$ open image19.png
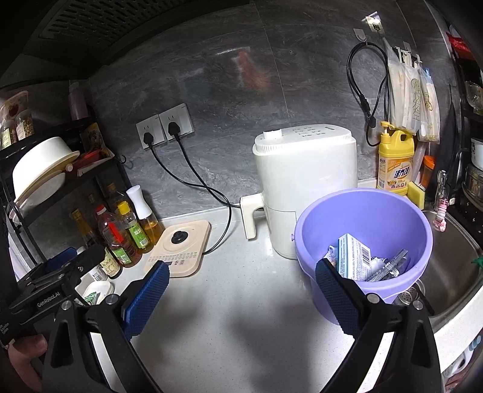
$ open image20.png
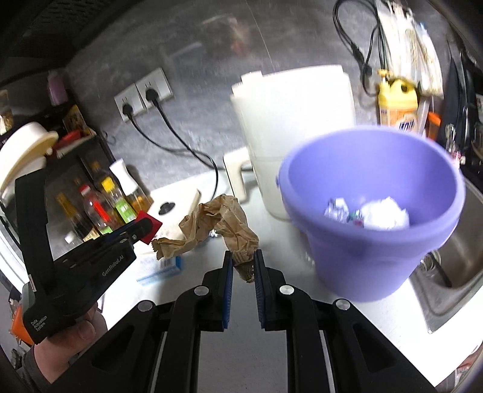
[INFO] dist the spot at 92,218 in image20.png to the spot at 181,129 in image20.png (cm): 37
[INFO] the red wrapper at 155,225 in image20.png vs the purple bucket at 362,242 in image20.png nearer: purple bucket
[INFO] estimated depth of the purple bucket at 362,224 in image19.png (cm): 28
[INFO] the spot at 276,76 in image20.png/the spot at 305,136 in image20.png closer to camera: spot at 276,76 in image20.png
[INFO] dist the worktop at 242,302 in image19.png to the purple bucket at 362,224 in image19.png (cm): 27
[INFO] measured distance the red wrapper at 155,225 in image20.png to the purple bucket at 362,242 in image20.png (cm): 21
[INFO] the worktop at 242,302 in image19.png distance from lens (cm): 33
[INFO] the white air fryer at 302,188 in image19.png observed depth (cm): 30
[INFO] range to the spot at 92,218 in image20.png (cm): 41
